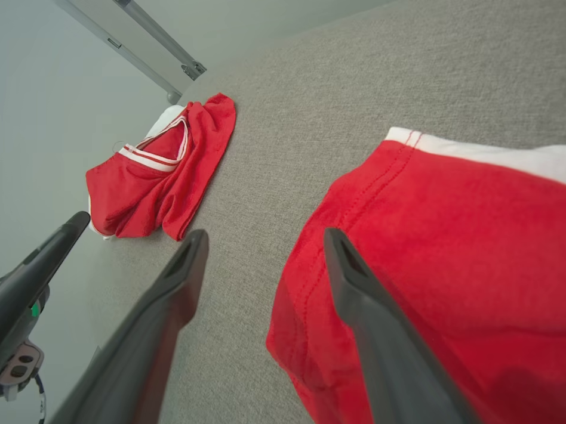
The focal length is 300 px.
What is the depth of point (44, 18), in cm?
63.4
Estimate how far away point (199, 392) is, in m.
0.211
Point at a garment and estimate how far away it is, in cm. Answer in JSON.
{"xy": [147, 185], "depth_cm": 31.7}
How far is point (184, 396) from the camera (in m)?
0.218
